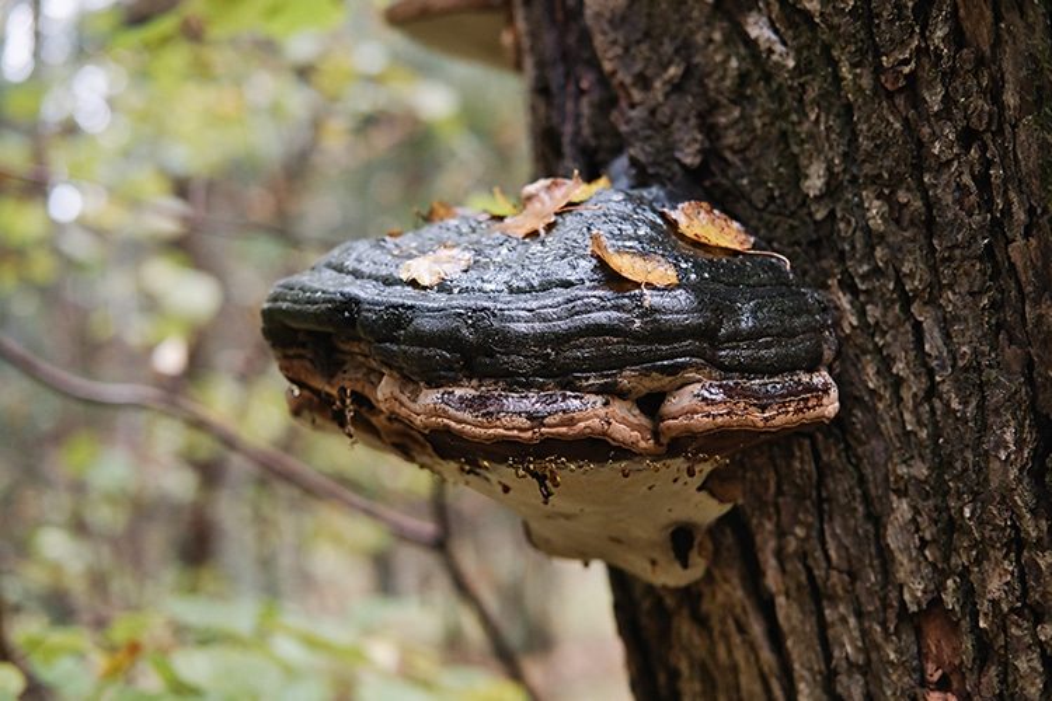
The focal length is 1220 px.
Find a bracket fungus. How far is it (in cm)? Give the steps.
Position in the image: (561, 370)
Opposite edges: (267, 328), (835, 412)
Size in the image = √((835 − 267)² + (412 − 328)²) = 574 px
Actual size ≈ 22.6 cm
Depth = focal length × actual size / size in the image = 1220 × 22.6 / 574 = 48.0 cm
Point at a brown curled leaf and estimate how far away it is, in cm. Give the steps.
Position in the image: (716, 229)
Opposite edges: (662, 209), (789, 262)
Size in the image = √((789 − 662)² + (262 − 209)²) = 138 px
Actual size ≈ 6.0 cm
Depth = focal length × actual size / size in the image = 1220 × 6.0 / 138 = 53.0 cm
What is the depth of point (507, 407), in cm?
45.5
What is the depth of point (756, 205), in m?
0.579
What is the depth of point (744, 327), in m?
0.484
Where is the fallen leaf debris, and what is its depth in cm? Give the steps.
Position in the image: (634, 264)
Opposite edges: (592, 246), (678, 282)
Size in the image = √((678 − 592)² + (282 − 246)²) = 93 px
Actual size ≈ 3.7 cm
Depth = focal length × actual size / size in the image = 1220 × 3.7 / 93 = 48.5 cm
